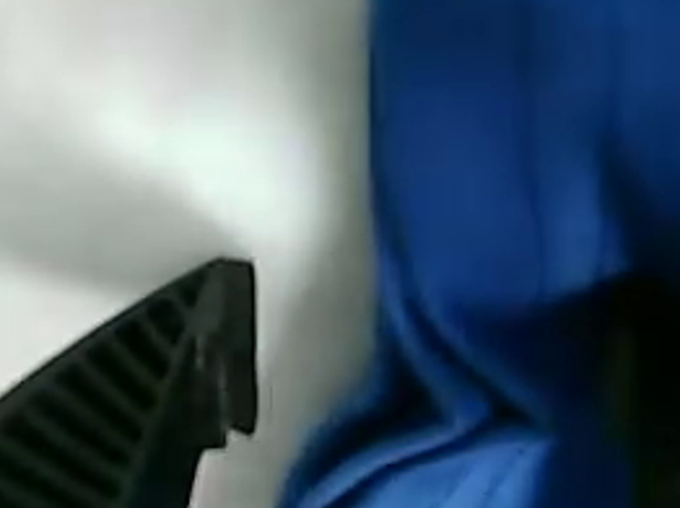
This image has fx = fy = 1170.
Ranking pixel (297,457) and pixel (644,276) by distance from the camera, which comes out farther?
pixel (297,457)
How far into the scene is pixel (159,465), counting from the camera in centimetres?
approximately 10.6 cm
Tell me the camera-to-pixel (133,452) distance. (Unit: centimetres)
approximately 10.2 cm
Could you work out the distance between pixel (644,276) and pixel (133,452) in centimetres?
approximately 5.3 cm
